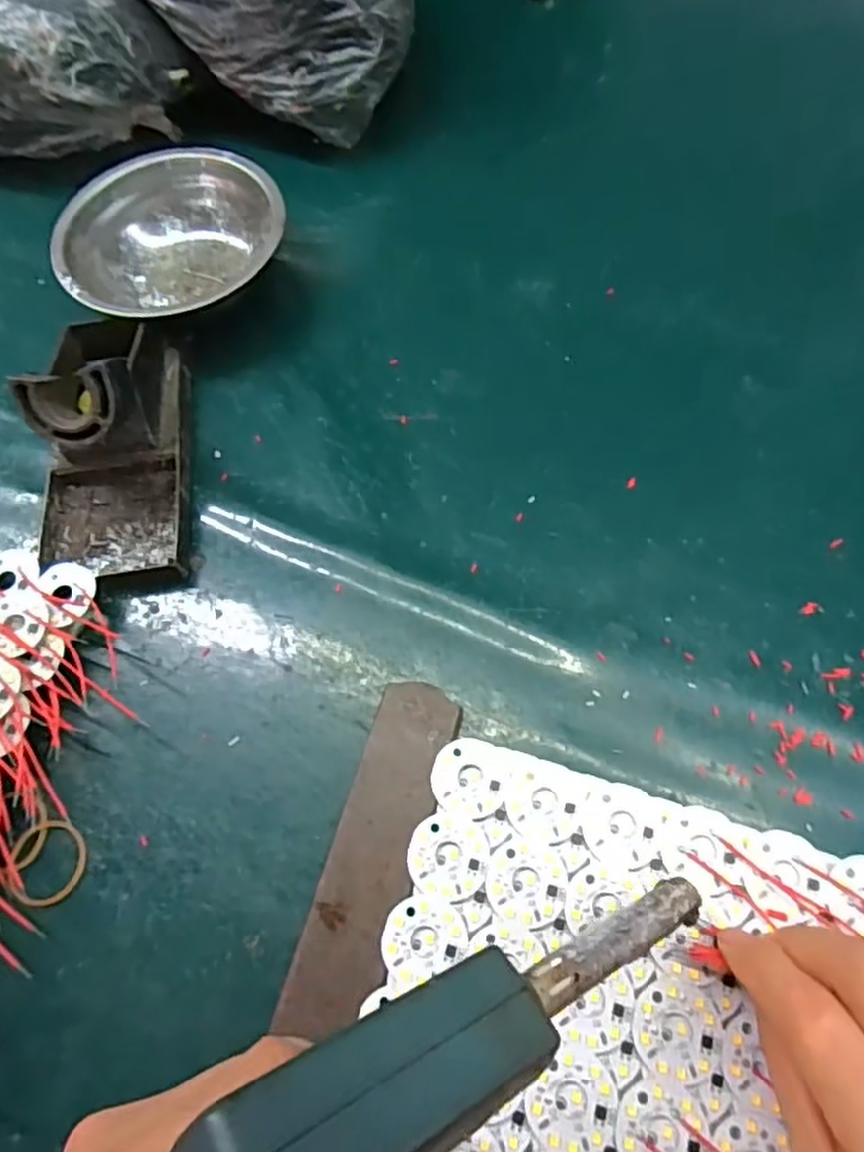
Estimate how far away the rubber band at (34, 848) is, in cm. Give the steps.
Edge pixels: (49, 818), (49, 907)
Real size: about 3.7 cm
Apparent size = 907 - 818 = 89 px
Focal length: about 700 px
Distance from the camera = focal length * real size / apparent size = 700 * 3.7 / 89 = 29.1 cm
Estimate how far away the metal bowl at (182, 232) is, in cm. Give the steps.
Edge pixels: (50, 234), (285, 232)
Real size: about 14.1 cm
Apparent size = sqrt((285 - 50)^2 + (234 - 232)^2) = 235 px
Distance from the camera = focal length * real size / apparent size = 700 * 14.1 / 235 = 42.0 cm
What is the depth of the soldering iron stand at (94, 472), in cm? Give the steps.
Edge pixels: (109, 320), (109, 586)
Real size: about 13.2 cm
Apparent size = 586 - 320 = 266 px
Distance from the camera = focal length * real size / apparent size = 700 * 13.2 / 266 = 34.7 cm
